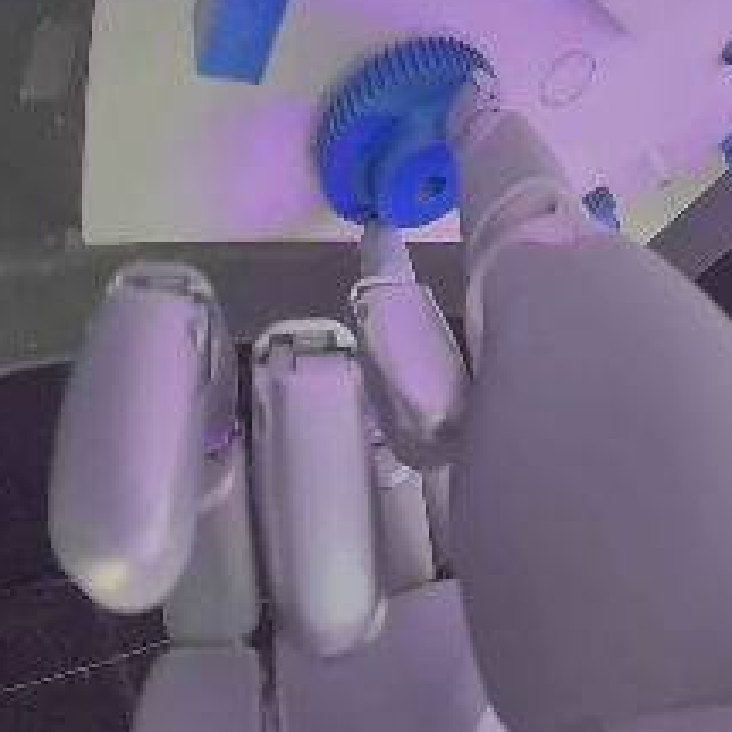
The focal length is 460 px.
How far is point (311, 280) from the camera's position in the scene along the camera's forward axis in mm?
207

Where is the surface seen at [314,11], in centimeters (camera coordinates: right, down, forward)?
(-1.6, -6.6, 9.8)

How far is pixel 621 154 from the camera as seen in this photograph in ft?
0.664

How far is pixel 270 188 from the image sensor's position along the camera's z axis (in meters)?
0.149

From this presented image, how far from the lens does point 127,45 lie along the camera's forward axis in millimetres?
90

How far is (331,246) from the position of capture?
0.619ft

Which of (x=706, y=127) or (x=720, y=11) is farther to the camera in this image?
(x=706, y=127)

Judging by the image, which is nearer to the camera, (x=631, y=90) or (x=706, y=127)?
(x=631, y=90)

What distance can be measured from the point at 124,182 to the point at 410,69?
8.5cm

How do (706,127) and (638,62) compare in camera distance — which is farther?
(706,127)

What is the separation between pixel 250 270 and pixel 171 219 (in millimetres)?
45

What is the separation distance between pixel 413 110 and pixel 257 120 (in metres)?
0.044

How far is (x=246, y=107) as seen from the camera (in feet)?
0.385

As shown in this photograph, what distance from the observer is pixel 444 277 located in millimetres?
249

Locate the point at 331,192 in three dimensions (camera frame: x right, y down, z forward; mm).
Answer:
(-11, -40, 133)

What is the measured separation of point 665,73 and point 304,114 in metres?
0.154

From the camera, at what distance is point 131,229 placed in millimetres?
140

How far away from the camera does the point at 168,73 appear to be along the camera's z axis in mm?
100

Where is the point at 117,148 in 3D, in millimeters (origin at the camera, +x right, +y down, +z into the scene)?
(-69, -43, 112)

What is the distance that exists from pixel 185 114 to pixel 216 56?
4.8 cm

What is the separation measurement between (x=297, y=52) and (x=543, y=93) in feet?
0.303
